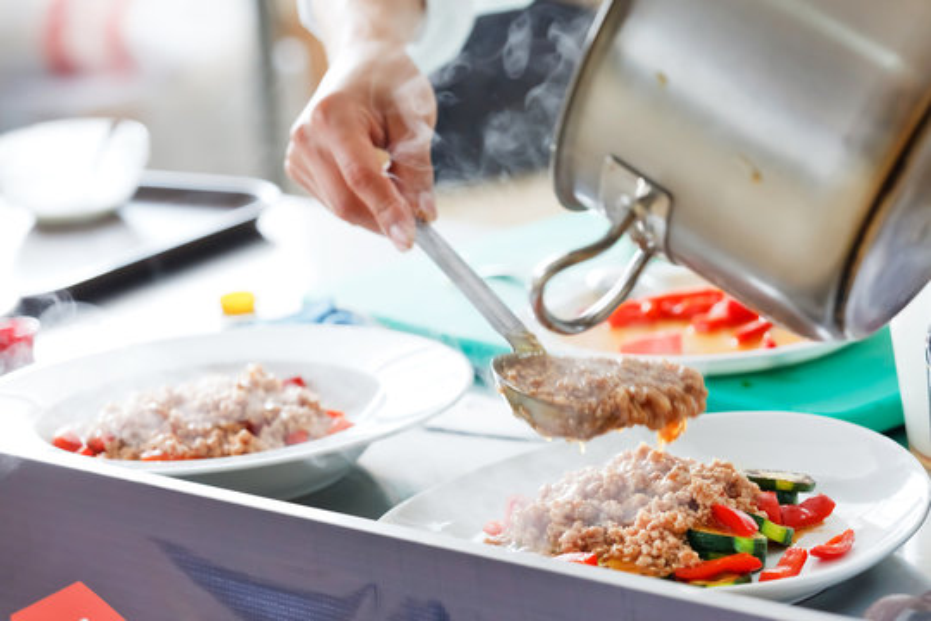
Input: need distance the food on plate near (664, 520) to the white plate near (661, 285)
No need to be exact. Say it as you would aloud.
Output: forty-three centimetres
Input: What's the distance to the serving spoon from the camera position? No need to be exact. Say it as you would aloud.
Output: ninety-eight centimetres
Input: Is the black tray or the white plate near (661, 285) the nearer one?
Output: the white plate
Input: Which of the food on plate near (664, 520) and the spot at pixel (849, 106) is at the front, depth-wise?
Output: the spot at pixel (849, 106)
